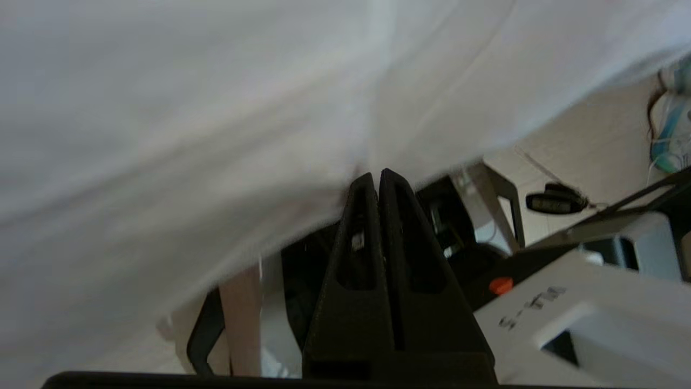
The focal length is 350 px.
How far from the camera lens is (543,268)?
0.274 meters

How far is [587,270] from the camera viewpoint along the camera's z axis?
0.829 feet

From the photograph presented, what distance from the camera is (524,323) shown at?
0.225 metres

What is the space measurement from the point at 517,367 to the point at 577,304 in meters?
0.065

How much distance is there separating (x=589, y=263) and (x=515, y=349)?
0.351 ft

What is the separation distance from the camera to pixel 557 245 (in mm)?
306

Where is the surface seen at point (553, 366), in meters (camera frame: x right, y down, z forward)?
(0.113, 0.091, 0.189)

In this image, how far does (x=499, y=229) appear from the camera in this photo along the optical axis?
0.554 m

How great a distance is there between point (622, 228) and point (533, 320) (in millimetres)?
157

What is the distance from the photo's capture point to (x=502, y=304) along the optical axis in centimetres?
24.8

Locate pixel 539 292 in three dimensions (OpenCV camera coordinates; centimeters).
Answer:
(13.8, 6.6, 24.8)

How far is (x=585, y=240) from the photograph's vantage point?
0.998 ft

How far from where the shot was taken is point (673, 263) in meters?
0.313

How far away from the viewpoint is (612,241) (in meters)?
0.298

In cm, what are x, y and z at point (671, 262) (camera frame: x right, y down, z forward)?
(29.3, 5.7, 31.2)
